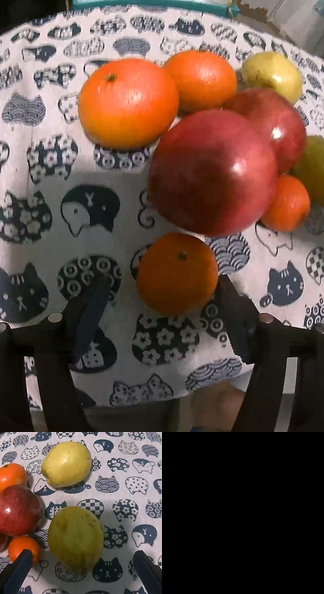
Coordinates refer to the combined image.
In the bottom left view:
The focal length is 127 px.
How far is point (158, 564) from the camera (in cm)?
15.5
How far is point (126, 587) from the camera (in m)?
0.145
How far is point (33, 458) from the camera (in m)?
0.226
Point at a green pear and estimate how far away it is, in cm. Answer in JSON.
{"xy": [75, 539], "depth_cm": 11.9}
